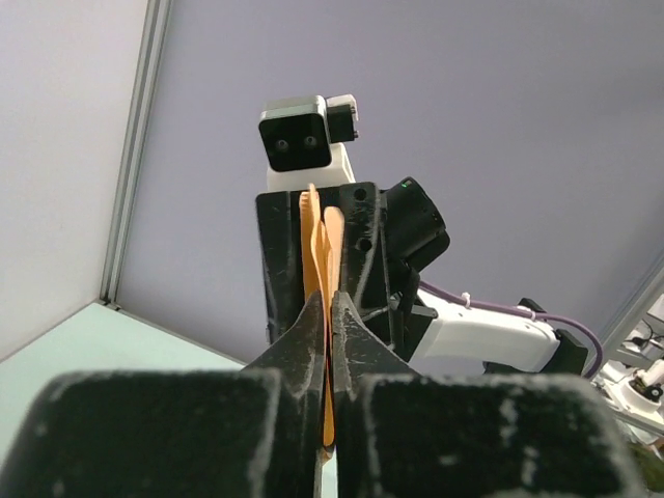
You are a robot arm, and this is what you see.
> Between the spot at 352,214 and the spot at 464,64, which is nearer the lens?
the spot at 352,214
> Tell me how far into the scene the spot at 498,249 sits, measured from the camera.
about 79.8 cm
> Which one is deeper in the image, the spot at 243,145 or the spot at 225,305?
the spot at 225,305
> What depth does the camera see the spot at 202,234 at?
about 87.9 cm
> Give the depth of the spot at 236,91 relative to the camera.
about 76.7 cm
